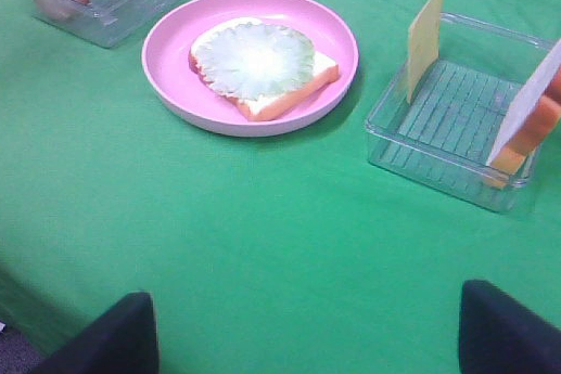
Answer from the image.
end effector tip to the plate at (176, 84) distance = 43.3 cm
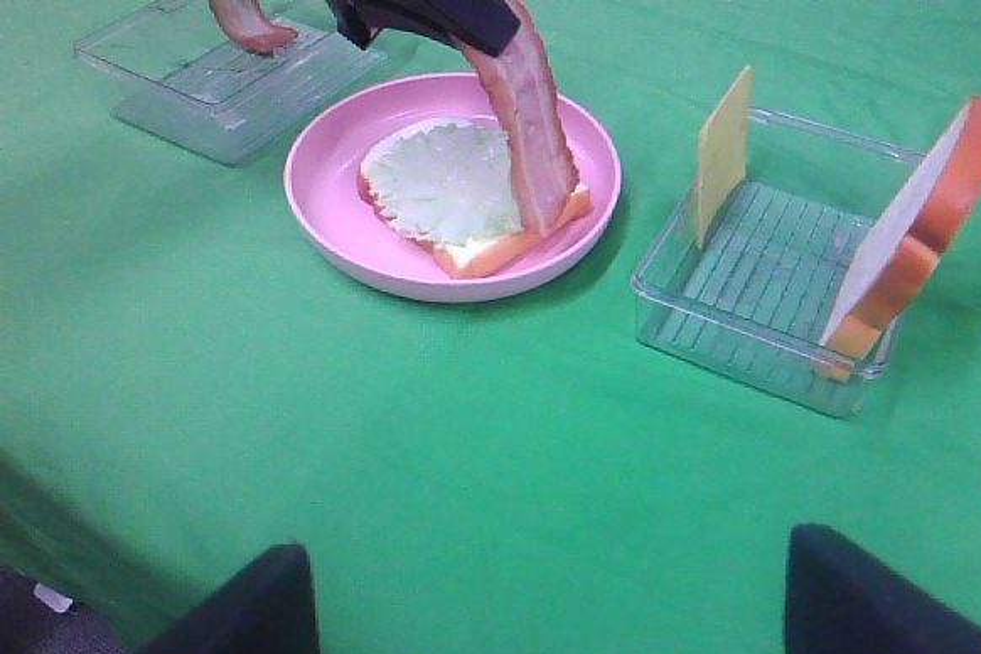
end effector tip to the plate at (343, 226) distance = 42.8 cm
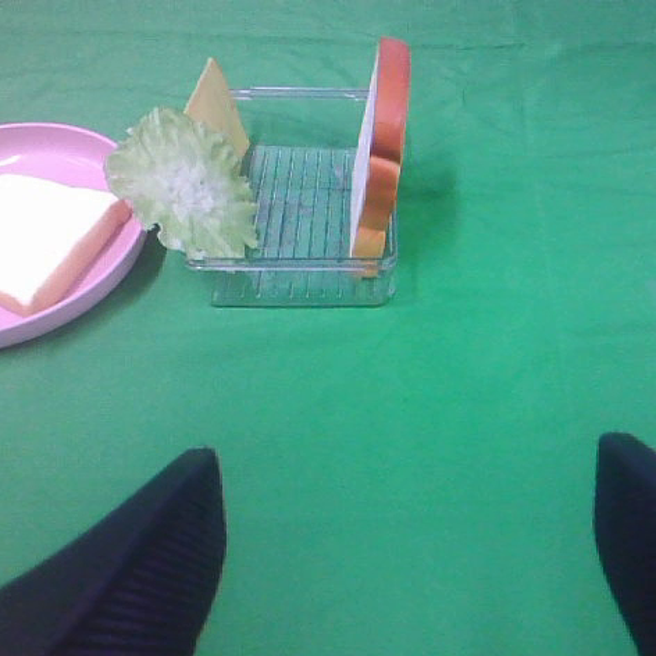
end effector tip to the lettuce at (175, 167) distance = 37.6 cm
